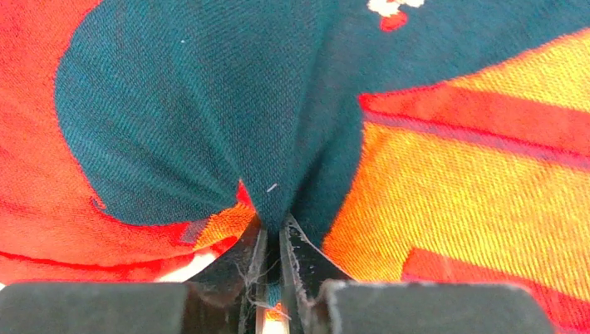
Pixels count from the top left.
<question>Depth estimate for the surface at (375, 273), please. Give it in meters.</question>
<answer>0.136 meters.</answer>
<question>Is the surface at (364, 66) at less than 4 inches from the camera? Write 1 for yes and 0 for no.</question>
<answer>0</answer>
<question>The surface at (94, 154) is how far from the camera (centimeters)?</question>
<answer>14.5 centimeters.</answer>
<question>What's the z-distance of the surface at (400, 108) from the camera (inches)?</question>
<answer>5.5 inches.</answer>
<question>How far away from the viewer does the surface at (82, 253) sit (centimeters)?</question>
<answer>15.8 centimeters.</answer>
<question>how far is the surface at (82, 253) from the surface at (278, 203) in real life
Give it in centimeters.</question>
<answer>9.8 centimeters.</answer>
